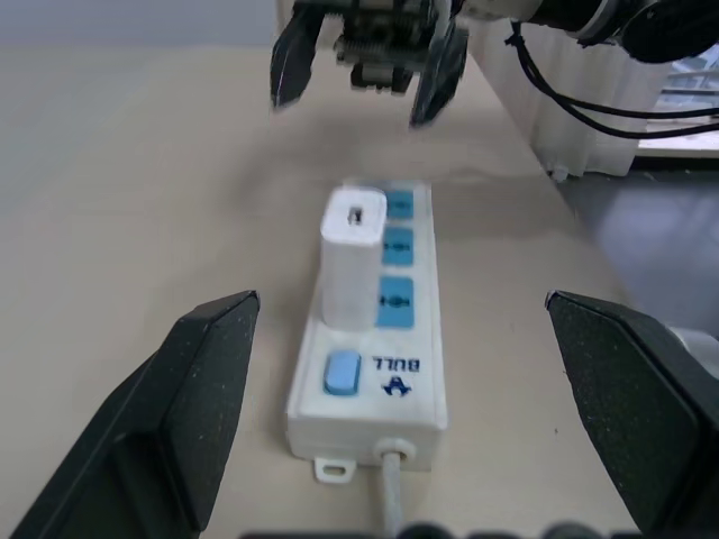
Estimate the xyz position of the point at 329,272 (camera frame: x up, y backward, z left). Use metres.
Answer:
(0.000, -0.170, 0.011)

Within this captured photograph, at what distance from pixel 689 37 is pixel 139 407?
345 millimetres

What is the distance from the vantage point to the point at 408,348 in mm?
178

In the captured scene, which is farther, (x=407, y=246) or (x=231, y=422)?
(x=407, y=246)

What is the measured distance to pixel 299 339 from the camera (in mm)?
210

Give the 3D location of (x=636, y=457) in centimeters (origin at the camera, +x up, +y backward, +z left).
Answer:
(-3.0, -7.0, -4.4)

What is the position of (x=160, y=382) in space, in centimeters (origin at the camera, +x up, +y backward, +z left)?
(-1.6, -6.5, 2.9)

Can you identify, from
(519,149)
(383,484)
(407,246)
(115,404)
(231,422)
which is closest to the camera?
(115,404)

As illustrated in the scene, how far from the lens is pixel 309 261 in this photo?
0.831 feet

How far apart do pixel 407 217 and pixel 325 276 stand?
89 mm

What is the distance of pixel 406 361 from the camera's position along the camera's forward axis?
0.17 meters

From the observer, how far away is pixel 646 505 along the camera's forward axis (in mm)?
67

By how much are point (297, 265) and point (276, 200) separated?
0.07m

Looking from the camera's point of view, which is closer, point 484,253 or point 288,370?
point 288,370

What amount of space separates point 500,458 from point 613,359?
0.355ft

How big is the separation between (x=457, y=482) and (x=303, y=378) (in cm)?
6.9

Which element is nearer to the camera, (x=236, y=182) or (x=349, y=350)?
(x=349, y=350)

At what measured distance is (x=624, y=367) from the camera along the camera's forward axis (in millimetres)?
74

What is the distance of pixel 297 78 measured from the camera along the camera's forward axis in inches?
8.74

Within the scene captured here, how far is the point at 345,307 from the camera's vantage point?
0.18 metres

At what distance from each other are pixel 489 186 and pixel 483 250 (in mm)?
82

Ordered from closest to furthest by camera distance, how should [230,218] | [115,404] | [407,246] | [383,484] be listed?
[115,404]
[383,484]
[407,246]
[230,218]

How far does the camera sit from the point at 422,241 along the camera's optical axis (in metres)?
0.23
